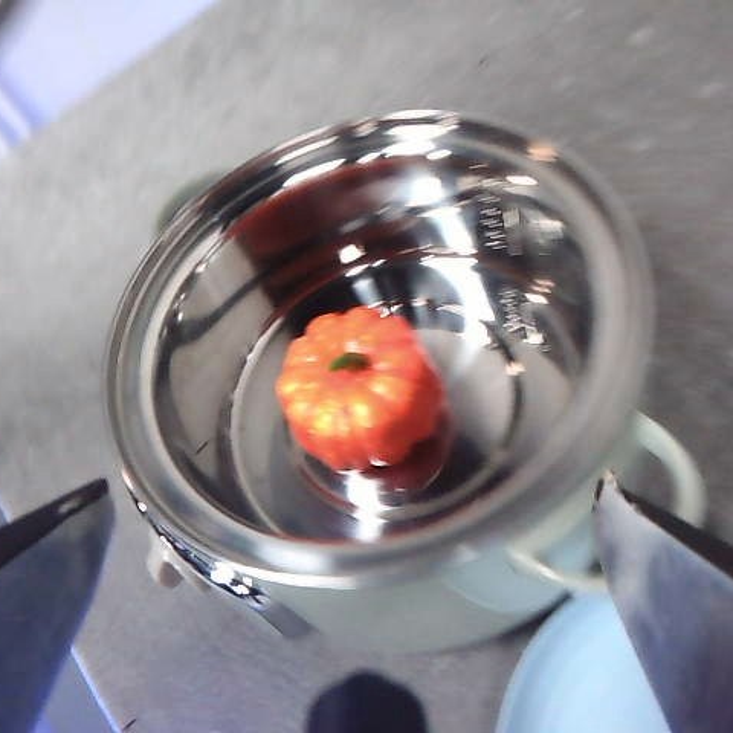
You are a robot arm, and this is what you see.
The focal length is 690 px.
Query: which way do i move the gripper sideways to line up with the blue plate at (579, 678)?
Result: Right
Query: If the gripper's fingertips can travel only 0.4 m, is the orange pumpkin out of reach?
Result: Nope
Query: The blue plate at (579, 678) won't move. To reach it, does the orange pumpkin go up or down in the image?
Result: Down
